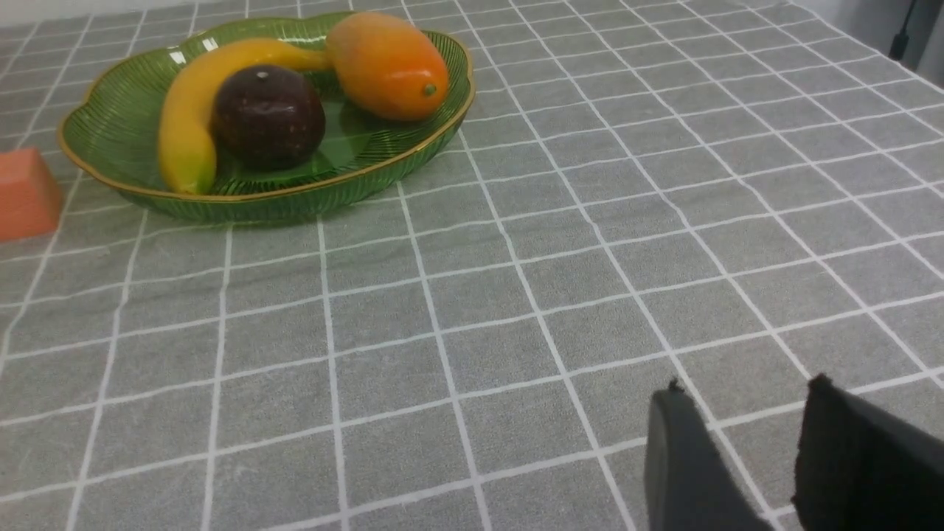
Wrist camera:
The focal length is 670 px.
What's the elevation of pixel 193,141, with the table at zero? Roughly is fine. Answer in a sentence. Pixel 193,141 is 33 mm above the table.
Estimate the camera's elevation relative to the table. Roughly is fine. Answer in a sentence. The lens's height over the table is 219 mm.
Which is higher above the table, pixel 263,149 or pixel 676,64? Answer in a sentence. The one that's higher is pixel 263,149.
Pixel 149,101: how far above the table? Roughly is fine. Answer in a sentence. Pixel 149,101 is 25 mm above the table.
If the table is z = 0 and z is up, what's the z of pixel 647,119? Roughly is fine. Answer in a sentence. Pixel 647,119 is 0 mm above the table.
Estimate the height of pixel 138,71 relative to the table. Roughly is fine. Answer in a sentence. Relative to the table, the height of pixel 138,71 is 39 mm.
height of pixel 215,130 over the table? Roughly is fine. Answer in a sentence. Relative to the table, the height of pixel 215,130 is 27 mm.
